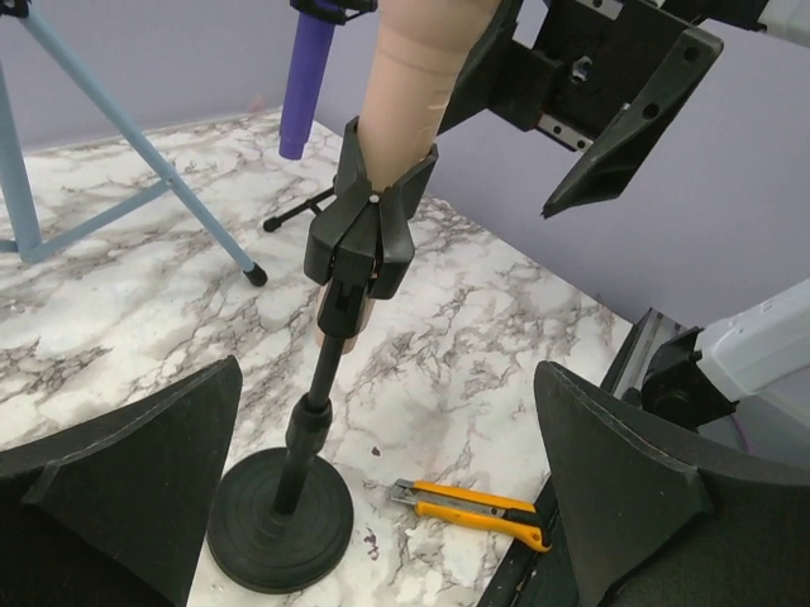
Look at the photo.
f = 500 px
### Were the tripod mount at column 282, row 517 swapped with the beige mic at column 425, row 37, would the tripod mount at column 282, row 517 move toward the left side of the frame?
No

### After turning the printed photo 180 degrees, which side of the beige mic at column 425, row 37 is the tripod mount at column 282, row 517 on, right or left?
Right

### Suppose a sound pulse were emitted from the camera. Which would it hit later, the beige mic at column 425, row 37 or the tripod mount at column 282, row 517?
The tripod mount

